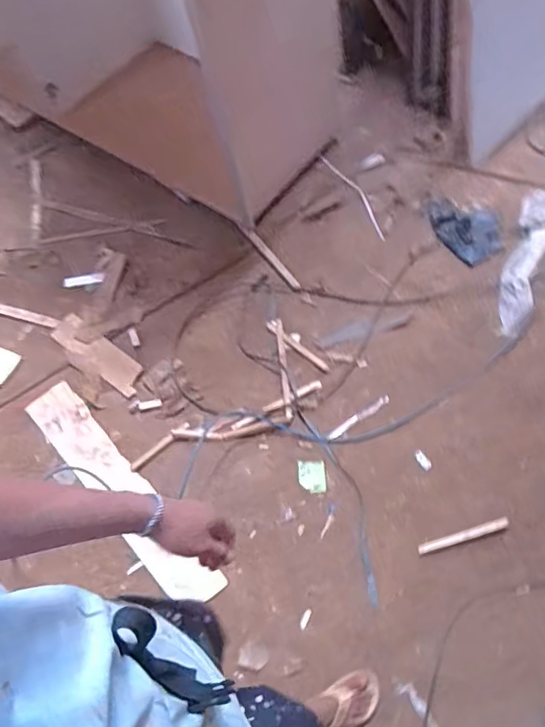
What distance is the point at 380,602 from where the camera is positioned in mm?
1331

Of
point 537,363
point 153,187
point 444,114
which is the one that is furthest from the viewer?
point 153,187

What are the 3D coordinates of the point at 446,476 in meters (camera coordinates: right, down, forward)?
(0.506, 0.327, 1.469)

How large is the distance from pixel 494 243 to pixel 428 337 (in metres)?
0.466

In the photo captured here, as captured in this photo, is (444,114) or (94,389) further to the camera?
(444,114)

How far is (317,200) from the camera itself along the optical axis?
2.175 meters

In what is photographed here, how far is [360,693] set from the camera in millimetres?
1169

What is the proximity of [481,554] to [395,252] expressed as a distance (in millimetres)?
1103

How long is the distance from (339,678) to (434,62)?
2137mm

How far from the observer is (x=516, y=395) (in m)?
1.679

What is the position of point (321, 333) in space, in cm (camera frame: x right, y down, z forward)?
(17.6, -8.6, 186.4)

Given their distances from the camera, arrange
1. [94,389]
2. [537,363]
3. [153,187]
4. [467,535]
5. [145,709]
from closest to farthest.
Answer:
1. [145,709]
2. [467,535]
3. [537,363]
4. [94,389]
5. [153,187]

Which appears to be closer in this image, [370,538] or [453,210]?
[370,538]

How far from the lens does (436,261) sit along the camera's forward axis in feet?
6.366

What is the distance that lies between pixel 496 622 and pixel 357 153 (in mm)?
1921

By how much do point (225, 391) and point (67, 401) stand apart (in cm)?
51.5

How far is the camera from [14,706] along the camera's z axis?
28.4 centimetres

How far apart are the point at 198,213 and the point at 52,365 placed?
2.611ft

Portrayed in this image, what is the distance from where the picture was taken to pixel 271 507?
153.3cm

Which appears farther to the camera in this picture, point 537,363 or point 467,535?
point 537,363

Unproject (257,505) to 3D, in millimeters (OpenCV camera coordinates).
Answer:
(-40, 421, 1542)

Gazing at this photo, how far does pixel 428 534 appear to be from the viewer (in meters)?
1.396

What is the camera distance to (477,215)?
2.060m
